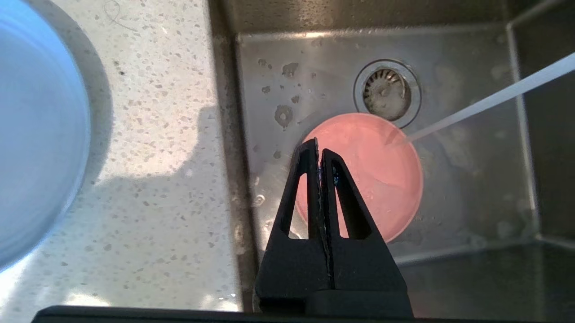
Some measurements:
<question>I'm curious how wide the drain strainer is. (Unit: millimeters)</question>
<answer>Roughly 113 mm.</answer>
